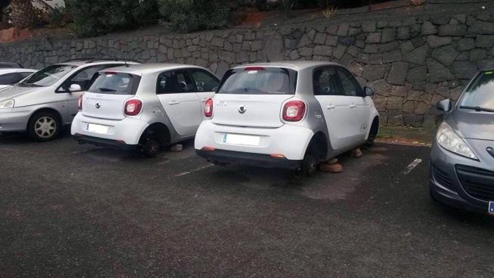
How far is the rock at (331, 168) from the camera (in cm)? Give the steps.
Endpoints: (319, 169), (342, 168)
Actual size: about 32.7 cm
Size in the image = sqrt((342 - 319)^2 + (169 - 168)^2) = 23 px
Focal length: about 450 px
Depth = focal length * actual size / size in the image = 450 * 32.7 / 23 = 639.8 cm
